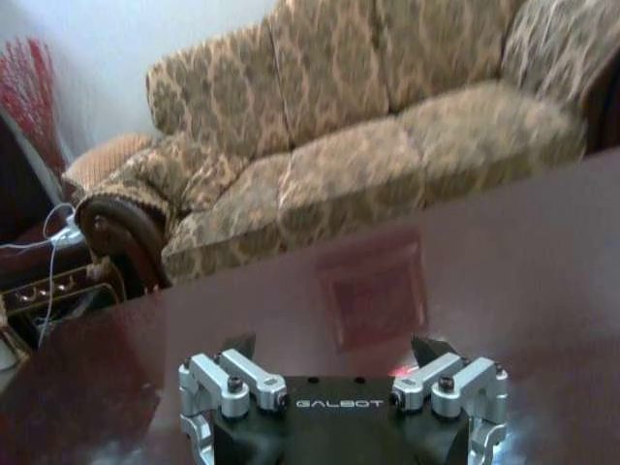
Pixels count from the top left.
distance from camera to the point at [96, 221] - 1.37 m
depth of the point at [413, 240] - 0.75 m
the point at [246, 206] z distance from camera - 1.36 m
the point at [309, 69] to the point at [71, 233] straight line - 1.36 m
the point at [71, 233] range from camera - 1.55 m
the point at [142, 421] compared to the point at [377, 133], nearer - the point at [142, 421]
measured depth of the point at [309, 69] - 1.67 m
